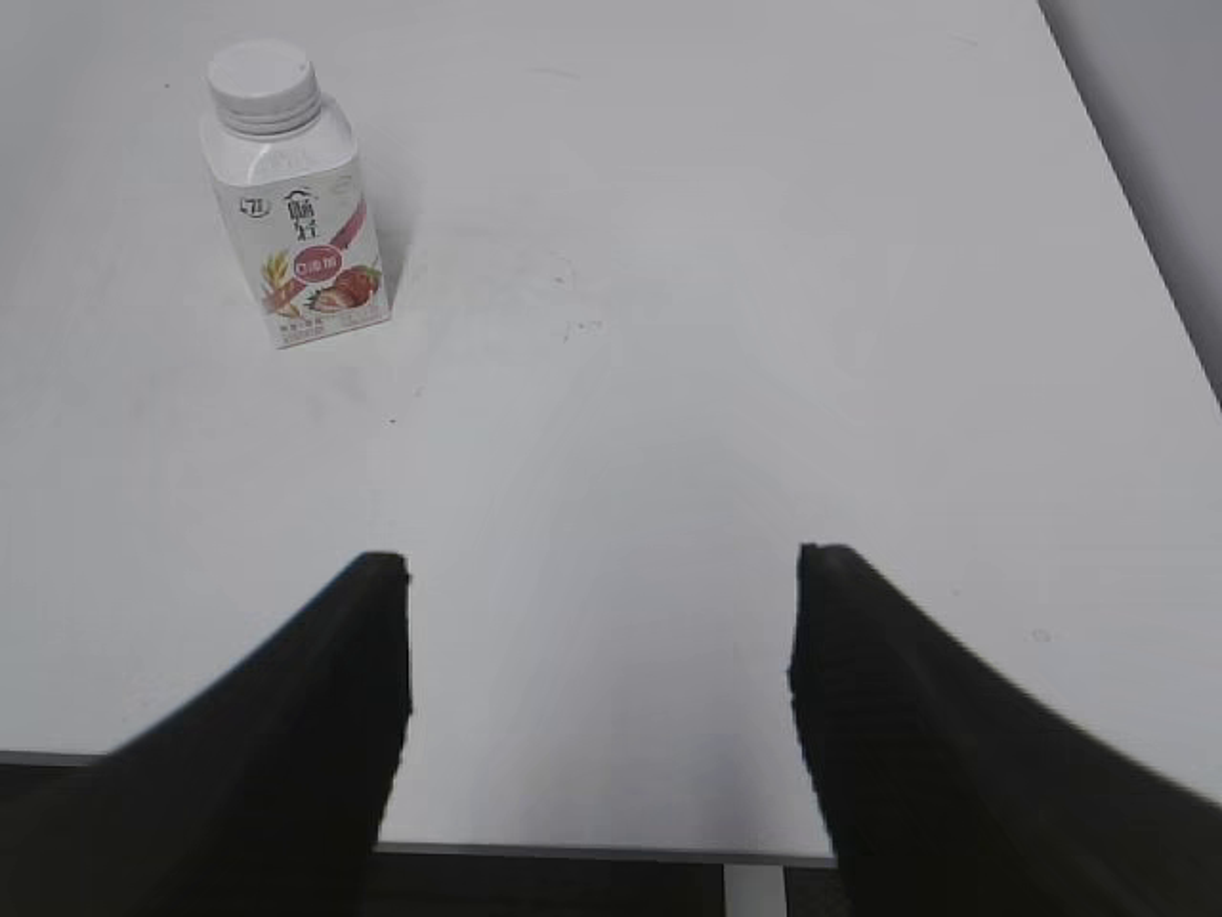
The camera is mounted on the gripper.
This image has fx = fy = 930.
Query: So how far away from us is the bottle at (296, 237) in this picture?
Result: Its depth is about 37.8 cm.
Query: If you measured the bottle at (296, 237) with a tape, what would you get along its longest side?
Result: Probably 13.1 cm.
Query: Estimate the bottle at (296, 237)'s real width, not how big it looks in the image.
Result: roughly 5.4 cm
